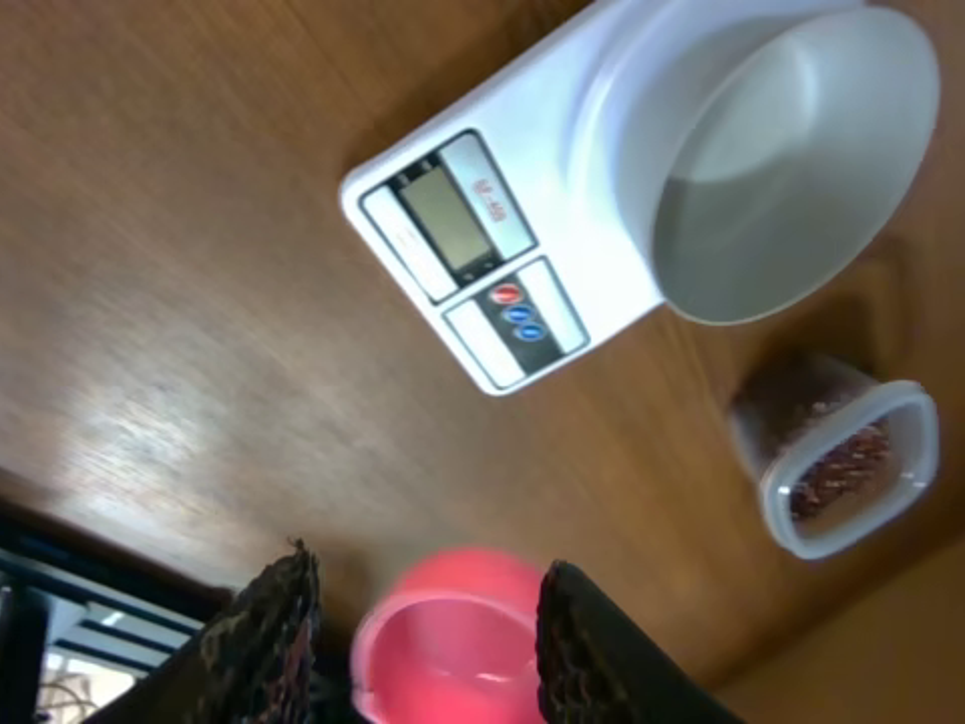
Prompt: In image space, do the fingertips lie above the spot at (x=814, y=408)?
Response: No.

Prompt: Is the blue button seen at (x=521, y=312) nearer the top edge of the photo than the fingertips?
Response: Yes.

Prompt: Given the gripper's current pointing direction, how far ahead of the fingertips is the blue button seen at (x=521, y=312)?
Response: 230 millimeters.

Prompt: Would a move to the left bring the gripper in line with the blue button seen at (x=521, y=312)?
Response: No.

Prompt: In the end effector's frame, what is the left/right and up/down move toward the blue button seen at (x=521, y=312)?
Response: Right 41 millimeters, then down 47 millimeters.

